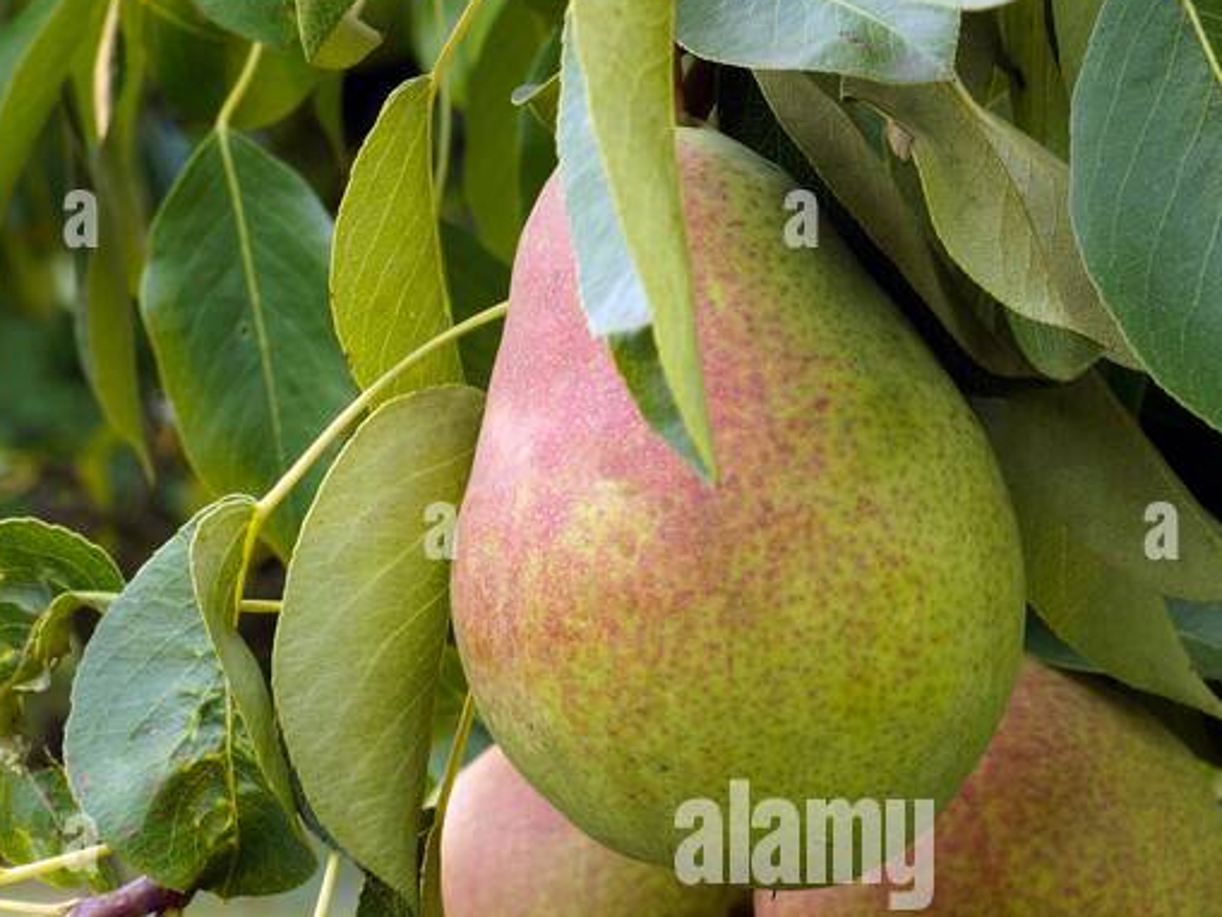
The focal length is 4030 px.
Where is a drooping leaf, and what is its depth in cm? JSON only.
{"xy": [630, 145], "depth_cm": 50.5}
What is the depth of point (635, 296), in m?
0.498
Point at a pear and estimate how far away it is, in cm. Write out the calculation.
Pixel: (740, 565)
Edges: (690, 128), (759, 802)
Span in pixels = √((759 - 690)² + (802 - 128)²) = 678 px
Real span ≈ 9.4 cm
Depth = focal length · real span / span in pixels = 4030 · 9.4 / 678 = 55.9 cm
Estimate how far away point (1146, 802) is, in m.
0.674
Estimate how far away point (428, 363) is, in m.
0.603
